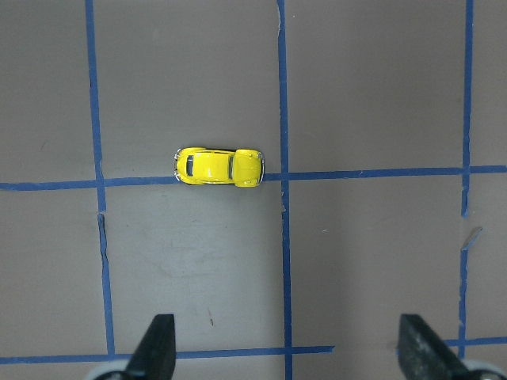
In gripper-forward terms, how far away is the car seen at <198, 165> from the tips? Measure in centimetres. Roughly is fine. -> 29
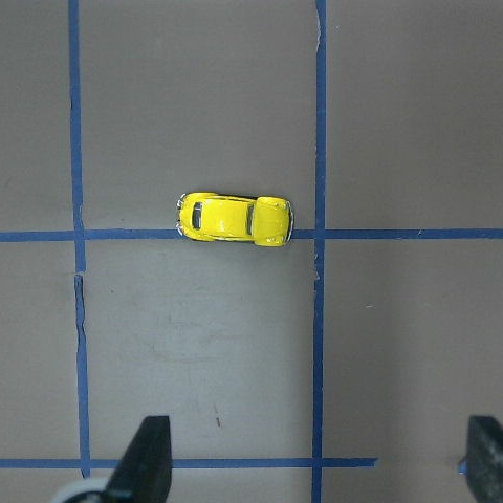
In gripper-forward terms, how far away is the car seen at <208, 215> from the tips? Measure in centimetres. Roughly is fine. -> 30
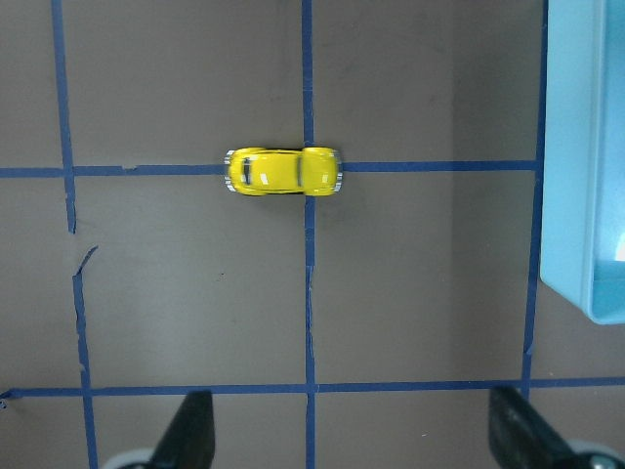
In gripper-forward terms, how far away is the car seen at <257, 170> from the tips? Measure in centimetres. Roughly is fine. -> 29
